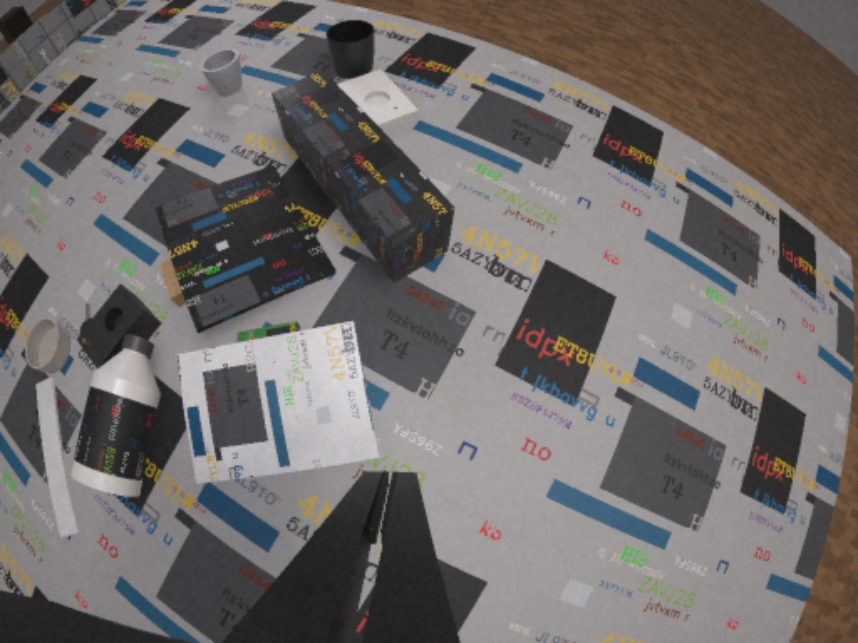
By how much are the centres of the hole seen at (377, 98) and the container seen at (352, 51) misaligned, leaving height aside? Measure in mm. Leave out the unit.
95

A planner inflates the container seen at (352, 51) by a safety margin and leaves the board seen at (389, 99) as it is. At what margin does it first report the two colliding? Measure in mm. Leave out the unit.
13

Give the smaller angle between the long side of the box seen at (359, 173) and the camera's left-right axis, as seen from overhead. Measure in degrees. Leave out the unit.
54

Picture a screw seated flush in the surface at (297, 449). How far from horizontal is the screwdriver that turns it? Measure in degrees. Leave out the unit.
81

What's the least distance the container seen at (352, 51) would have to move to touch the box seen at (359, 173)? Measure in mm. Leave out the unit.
75

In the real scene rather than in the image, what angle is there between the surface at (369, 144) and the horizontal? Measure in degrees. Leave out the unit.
0

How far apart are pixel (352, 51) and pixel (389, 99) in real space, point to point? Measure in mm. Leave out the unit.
81

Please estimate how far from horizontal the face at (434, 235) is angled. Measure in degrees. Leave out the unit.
90

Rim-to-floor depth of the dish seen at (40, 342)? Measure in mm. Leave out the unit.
21

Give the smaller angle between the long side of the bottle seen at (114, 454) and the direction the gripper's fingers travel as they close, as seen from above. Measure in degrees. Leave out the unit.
83

